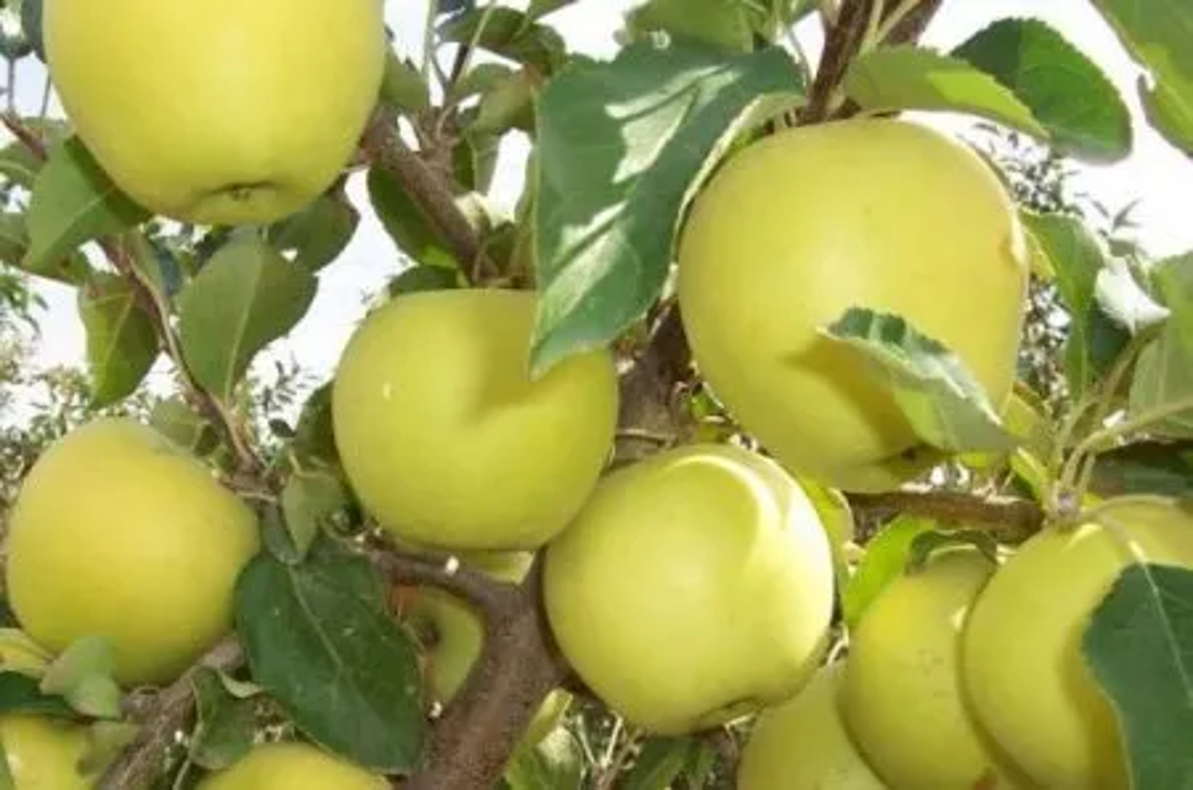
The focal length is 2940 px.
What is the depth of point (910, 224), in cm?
65.6
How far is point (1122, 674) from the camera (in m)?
0.64
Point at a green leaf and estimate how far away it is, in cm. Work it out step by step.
Pixel: (629, 178)
Edges: (534, 367), (703, 49)
Apparent size = √((703 - 534)² + (367 - 49)²) = 360 px
True size ≈ 7.5 cm
Distance from the camera = focal length · true size / apparent size = 2940 · 7.5 / 360 = 61.2 cm
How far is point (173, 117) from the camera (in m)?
0.67
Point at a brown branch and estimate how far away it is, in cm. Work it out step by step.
Pixel: (955, 507)
Edges: (849, 497), (1043, 518)
Apparent size = √((1043 - 849)² + (518 - 497)²) = 195 px
True size ≈ 5.2 cm
Distance from the camera = focal length · true size / apparent size = 2940 · 5.2 / 195 = 78.4 cm
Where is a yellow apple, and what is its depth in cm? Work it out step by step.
Pixel: (836, 263)
Edges: (751, 433), (945, 136)
Apparent size = √((945 - 751)² + (433 - 136)²) = 355 px
True size ≈ 8.0 cm
Distance from the camera = focal length · true size / apparent size = 2940 · 8.0 / 355 = 66.3 cm
